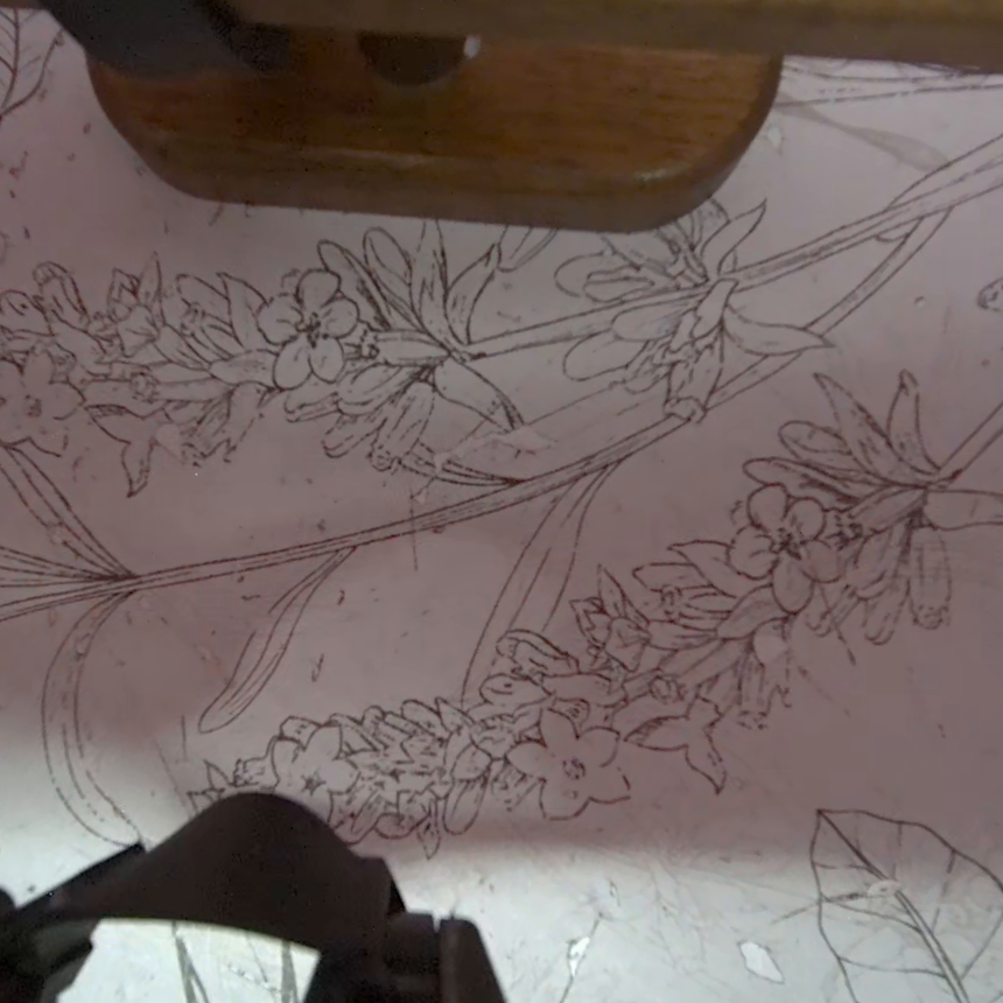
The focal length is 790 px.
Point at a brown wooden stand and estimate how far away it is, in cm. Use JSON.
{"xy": [554, 135], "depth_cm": 13.9}
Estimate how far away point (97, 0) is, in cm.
9.1
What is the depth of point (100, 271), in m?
0.167
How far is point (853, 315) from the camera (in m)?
0.151
